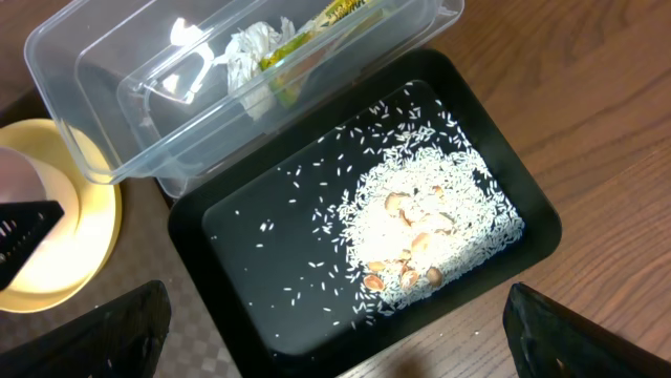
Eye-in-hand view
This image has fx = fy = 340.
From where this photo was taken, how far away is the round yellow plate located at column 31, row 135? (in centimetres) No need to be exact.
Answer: 35 cm
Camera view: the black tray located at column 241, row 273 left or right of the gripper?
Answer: Left
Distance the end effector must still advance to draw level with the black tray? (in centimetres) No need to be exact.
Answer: 18 cm
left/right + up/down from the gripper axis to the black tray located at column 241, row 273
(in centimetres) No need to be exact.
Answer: 8 cm left, then 13 cm down
